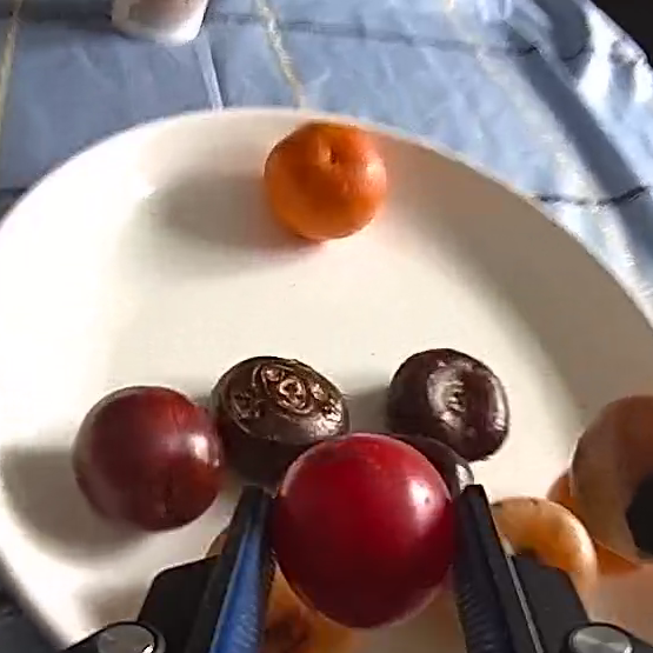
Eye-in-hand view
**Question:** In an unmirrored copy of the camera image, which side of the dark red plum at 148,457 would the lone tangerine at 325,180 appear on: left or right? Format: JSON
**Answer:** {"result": "right"}

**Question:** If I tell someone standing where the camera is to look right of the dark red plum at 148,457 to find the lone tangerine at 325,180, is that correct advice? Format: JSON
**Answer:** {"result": "yes"}

